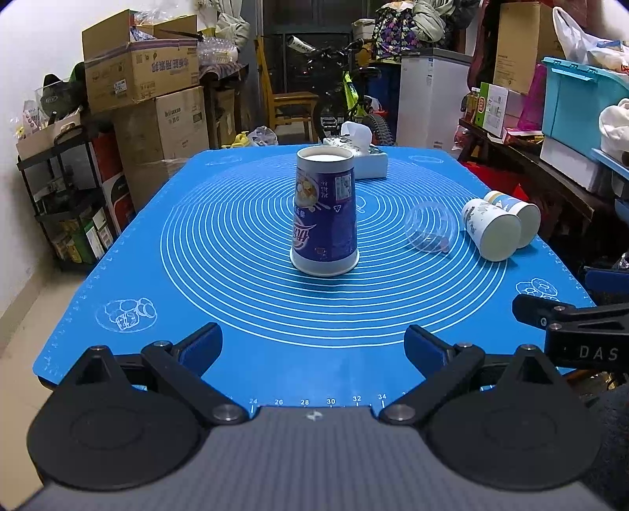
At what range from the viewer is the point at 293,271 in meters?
0.326

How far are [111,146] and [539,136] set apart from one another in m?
1.651

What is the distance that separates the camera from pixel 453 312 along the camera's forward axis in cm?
27.1

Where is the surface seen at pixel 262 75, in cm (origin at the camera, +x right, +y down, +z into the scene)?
(-37.5, -131.9, 180.9)

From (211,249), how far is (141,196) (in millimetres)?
972

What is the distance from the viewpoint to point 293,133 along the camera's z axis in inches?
98.24

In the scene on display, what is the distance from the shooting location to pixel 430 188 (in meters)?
0.511

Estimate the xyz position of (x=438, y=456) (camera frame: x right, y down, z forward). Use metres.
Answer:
(0.024, 0.038, 0.044)

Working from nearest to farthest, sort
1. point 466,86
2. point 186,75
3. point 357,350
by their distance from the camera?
point 357,350 → point 186,75 → point 466,86

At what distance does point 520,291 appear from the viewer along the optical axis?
0.946 ft

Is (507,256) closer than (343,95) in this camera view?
Yes

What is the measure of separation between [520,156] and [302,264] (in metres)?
0.935

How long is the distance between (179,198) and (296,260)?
301 mm

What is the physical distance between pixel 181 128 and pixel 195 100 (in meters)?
0.178

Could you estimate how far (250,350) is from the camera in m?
0.242

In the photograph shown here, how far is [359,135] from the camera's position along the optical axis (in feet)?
1.683

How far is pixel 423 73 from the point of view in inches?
53.59

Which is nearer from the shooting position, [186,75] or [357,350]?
[357,350]

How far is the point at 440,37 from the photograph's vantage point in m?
1.467

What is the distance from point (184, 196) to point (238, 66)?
1.447 meters

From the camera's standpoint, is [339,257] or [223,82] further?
[223,82]

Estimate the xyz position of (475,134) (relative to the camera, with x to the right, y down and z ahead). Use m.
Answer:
(0.748, -0.579, 1.136)

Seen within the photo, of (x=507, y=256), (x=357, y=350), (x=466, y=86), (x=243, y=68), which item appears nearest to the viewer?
(x=357, y=350)
